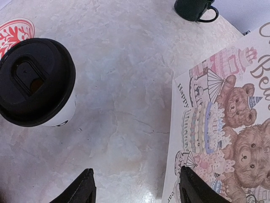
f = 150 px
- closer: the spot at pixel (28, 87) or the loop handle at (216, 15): the spot at pixel (28, 87)
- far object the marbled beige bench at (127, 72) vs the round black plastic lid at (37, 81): the marbled beige bench
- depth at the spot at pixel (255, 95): 97 millimeters
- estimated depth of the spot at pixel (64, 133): 206 millimeters
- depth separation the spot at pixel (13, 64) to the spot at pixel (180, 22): 238 millimeters
